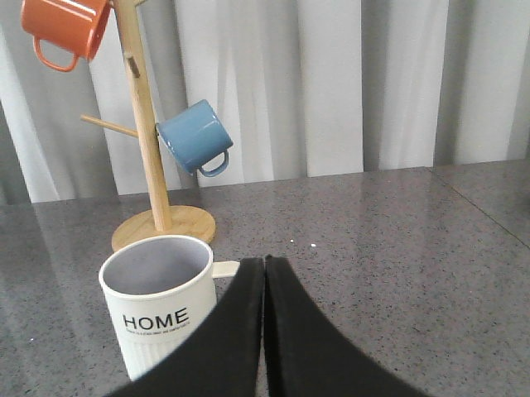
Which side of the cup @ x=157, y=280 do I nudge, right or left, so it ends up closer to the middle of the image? left
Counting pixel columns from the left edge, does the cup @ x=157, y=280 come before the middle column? yes
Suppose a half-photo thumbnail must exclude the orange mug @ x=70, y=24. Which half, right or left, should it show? right
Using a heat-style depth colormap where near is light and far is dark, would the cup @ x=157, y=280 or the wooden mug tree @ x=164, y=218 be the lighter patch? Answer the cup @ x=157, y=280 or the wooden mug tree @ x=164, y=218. the cup
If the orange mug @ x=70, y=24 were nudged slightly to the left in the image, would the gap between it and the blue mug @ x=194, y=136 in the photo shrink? no
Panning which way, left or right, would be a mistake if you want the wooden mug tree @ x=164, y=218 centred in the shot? right
